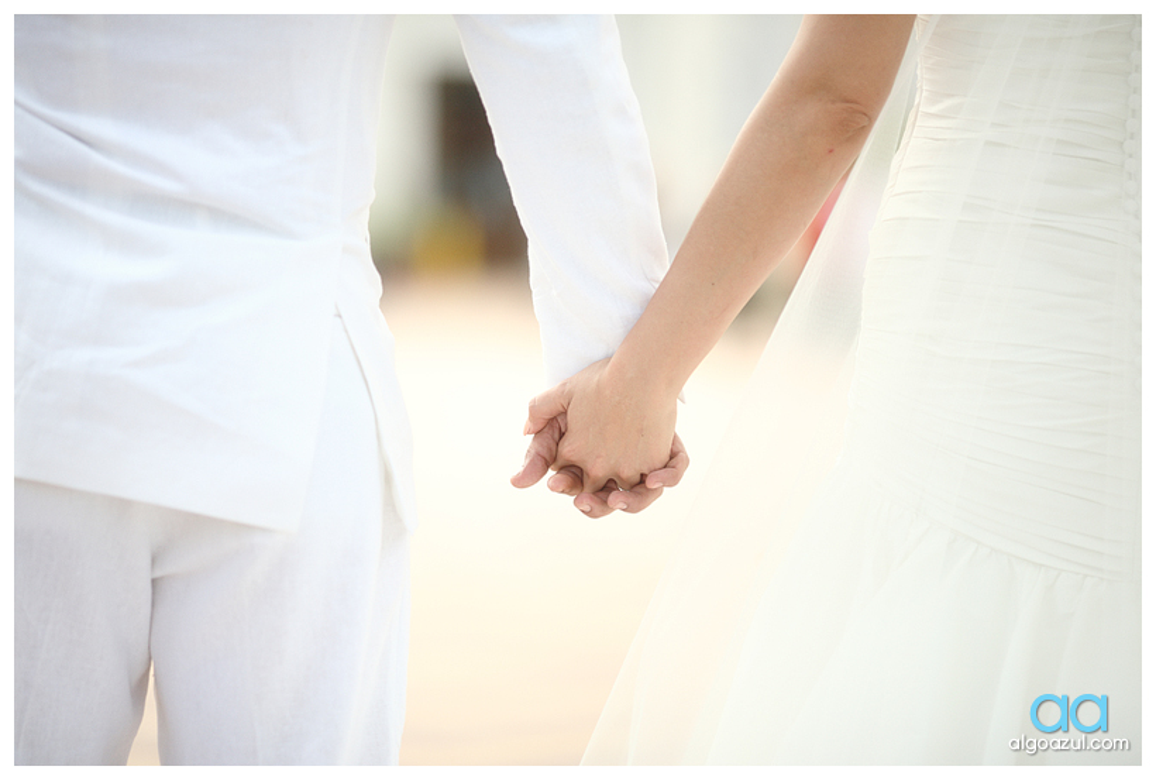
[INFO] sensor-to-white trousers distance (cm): 101
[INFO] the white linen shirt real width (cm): 46
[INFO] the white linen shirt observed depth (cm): 99
